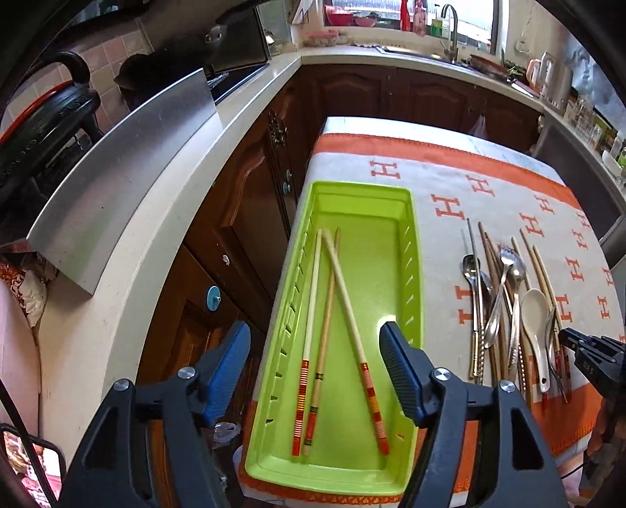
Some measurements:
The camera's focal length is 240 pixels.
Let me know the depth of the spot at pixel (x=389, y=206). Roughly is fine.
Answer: 27 cm
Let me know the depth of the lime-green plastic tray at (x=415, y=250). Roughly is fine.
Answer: 21 cm
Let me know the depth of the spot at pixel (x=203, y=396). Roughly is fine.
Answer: 7 cm
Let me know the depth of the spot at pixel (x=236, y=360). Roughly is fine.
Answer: 9 cm
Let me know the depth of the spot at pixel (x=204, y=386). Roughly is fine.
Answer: 7 cm
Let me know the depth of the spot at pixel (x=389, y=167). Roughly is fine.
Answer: 35 cm
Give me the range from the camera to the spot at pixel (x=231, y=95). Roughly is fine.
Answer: 38 cm
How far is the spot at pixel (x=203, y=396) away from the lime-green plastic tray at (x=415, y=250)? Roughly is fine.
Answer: 21 cm
